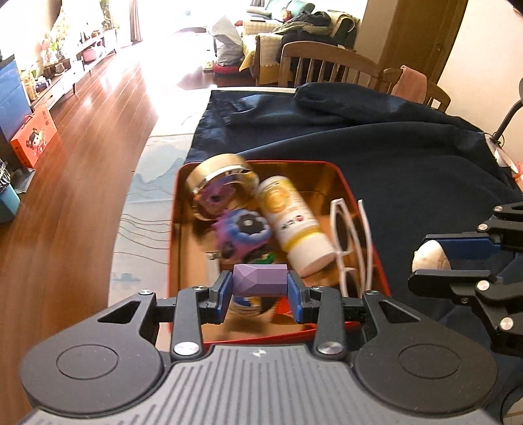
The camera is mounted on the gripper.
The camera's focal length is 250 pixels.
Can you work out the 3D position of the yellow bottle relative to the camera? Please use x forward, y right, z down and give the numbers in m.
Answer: (0.233, 0.035, 0.004)
